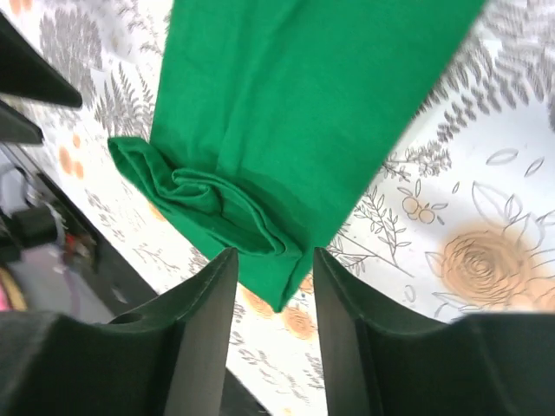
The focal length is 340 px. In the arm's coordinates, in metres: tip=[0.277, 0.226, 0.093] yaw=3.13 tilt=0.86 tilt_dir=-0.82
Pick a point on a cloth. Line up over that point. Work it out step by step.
Cloth: pixel (288, 97)
Spot straight below the gripper: (359, 212)
Gap right in the image ≈ -0.048 m
Gap up in the image ≈ 0.067 m
Image right, in the arm's axes = (cos(yaw), sin(yaw)) = (cos(3.13), sin(3.13)) = (-1.000, 0.012)
Image up, in the arm's axes = (-sin(yaw), cos(yaw)) = (-0.012, -1.000)
Move = gap right · image right + gap up · image up = -0.048 · (-1.000, 0.012) + 0.067 · (-0.012, -1.000) = (0.047, -0.068) m
New position = tip + move = (0.277, 0.226) + (0.047, -0.068) = (0.324, 0.158) m
Distance to move = √(0.047² + (-0.068)²) = 0.083 m
Lined up before the move (within 0.02 m)? 0.083 ≥ 0.02, so no
